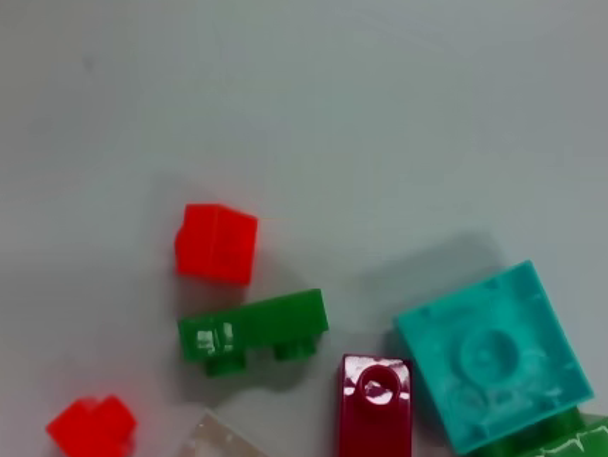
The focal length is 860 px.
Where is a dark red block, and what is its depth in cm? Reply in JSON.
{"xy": [373, 384], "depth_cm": 18.4}
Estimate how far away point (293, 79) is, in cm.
20.5
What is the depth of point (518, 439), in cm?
18.2
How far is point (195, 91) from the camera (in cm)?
20.5
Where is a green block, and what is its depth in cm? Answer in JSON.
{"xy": [289, 323], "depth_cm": 18.2}
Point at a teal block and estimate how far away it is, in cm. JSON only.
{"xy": [499, 369], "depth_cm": 18.5}
